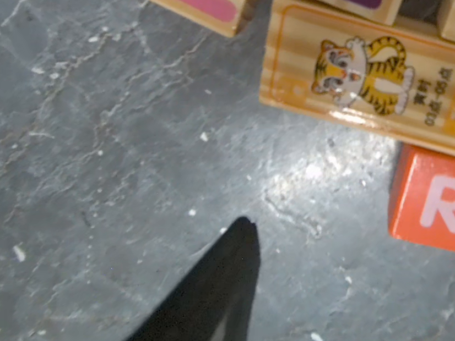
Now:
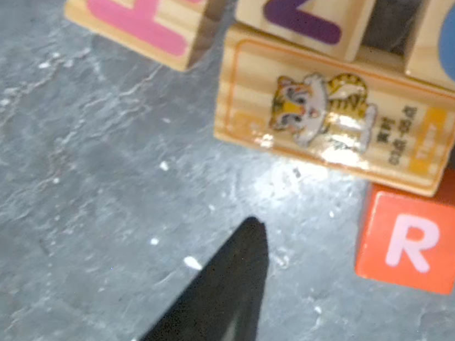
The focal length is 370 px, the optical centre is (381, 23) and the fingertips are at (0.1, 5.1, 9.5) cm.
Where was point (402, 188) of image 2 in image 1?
[437, 149]
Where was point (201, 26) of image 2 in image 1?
out of view
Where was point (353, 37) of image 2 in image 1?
[394, 1]
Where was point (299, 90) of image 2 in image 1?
[341, 54]
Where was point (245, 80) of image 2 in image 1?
[290, 44]
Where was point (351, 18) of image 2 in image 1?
out of view
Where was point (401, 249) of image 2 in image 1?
[435, 210]
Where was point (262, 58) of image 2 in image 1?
[307, 23]
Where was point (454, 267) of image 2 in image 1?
out of view
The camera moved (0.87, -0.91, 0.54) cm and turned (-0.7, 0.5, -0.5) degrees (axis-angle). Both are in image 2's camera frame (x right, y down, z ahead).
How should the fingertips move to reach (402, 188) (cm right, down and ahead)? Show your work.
Same point in image 1: (437, 149)
Lens distortion: small
With the camera's turn undone = (437, 149) rotated by (0.7, -0.5, 0.5) degrees = (432, 144)
Shift in y = 144 - 188 = -44 px
Pixels from centre = 144 - 23 = 121 px
Depth = (focal length * move down - pixels from centre * move ahead) / shift = (370 * (-0.91) - 121 * 0.54) / (-44) = (-336.7 - 65.34) / (-44) = -402.04 / (-44) = 9.1 cm
Right of the camera ~ 0.5 cm
Down from the camera ~ 3.8 cm
Offset = (right, down, depth) - fingertips = (0.5, 3.8, 9.1) - (0.1, 5.1, 9.5) = (0.4, -1.3, -0.4) cm
Would closing now pinch that exact spot? maybe
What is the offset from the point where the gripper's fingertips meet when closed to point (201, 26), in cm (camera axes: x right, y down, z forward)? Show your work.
Same point in image 1: out of view, so can't triangulate
Depth by eye ~ 8.9 cm
Right of the camera = (x - centre x) * depth / focal length = (201 - 381) * 8.9 / 370 = -4.3 cm
Down from the camera = (y - centre y) * depth / focal length = (26 - 23) * 8.9 / 370 = 0.1 cm
Offset = (right, down, depth) - fingertips = (-4.3, 0.1, 8.9) - (0.1, 5.1, 9.5) = (-4.4, -5.0, -0.6) cm
Would closing now pinch that exact spot? no
